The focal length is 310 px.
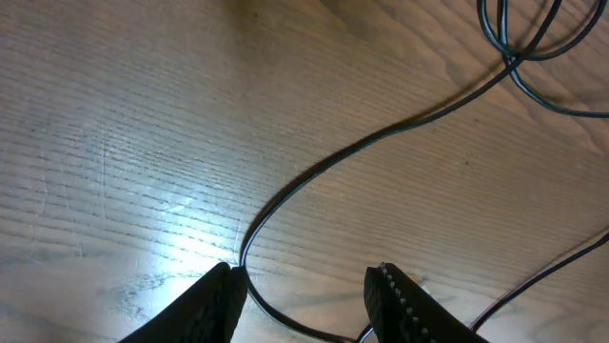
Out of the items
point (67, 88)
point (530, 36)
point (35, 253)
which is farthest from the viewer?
point (530, 36)

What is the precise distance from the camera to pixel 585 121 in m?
0.273

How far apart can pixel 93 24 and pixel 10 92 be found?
0.055m

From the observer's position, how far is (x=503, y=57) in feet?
0.745

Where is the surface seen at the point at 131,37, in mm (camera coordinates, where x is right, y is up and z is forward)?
(-93, 71, 162)

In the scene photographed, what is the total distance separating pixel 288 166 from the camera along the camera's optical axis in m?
0.211

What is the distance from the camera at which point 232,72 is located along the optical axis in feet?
0.594

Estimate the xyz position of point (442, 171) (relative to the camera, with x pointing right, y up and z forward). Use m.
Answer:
(0.109, 0.000, 0.249)

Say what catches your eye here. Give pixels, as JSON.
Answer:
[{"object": "black cable", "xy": [409, 122]}]

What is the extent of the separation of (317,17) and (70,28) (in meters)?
0.130

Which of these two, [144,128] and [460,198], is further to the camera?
[460,198]

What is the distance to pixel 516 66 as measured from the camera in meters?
0.228

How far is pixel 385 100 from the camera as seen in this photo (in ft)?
0.701

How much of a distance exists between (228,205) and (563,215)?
0.329 m

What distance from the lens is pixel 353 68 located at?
0.655 ft

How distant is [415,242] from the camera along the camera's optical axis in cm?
26.7

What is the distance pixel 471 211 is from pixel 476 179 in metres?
0.030

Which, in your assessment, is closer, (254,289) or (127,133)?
(127,133)
